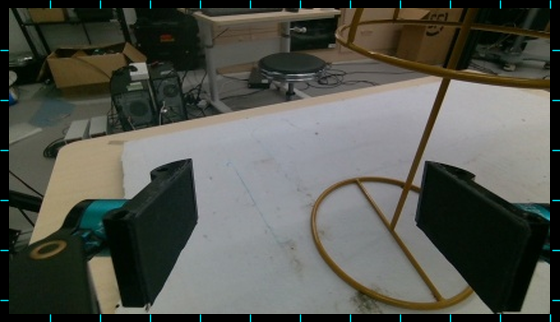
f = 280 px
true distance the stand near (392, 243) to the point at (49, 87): 3050 mm.
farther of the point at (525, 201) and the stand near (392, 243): The point at (525, 201).
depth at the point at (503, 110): 518 mm.
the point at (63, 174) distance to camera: 359 mm.
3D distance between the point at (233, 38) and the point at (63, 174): 1903 mm.
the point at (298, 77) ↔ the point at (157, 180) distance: 1154 mm.
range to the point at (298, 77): 1170 mm.
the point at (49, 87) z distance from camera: 2367 mm.
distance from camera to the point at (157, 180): 79 mm.
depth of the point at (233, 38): 2029 mm.
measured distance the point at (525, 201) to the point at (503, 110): 291 mm.
